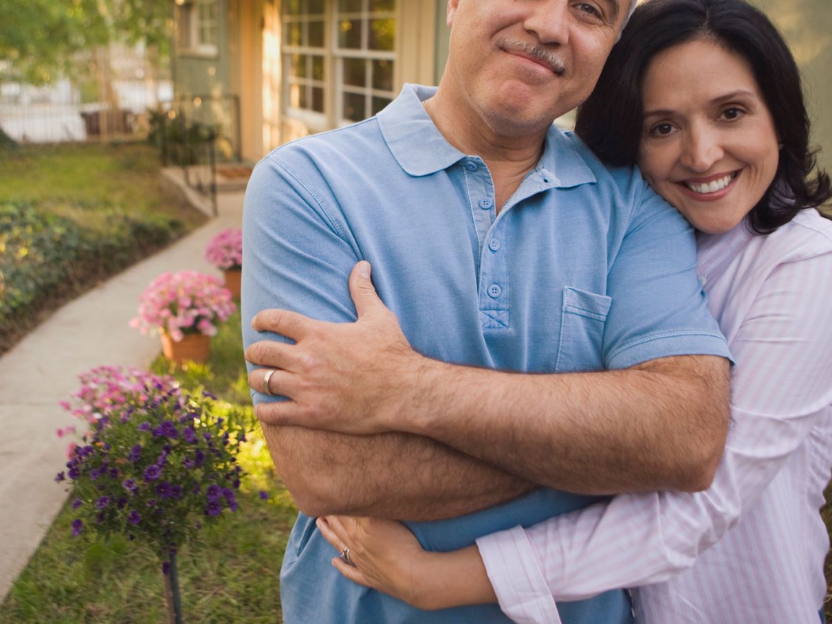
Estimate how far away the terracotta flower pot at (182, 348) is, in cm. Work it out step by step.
Endpoints: (161, 348), (209, 349)
Real span ≈ 29.2 cm
Span in pixels = √((209 - 161)² + (349 - 348)²) = 48 px
Focal length ≈ 770 px
Depth = focal length · real span / span in pixels = 770 · 29.2 / 48 = 468.4 cm
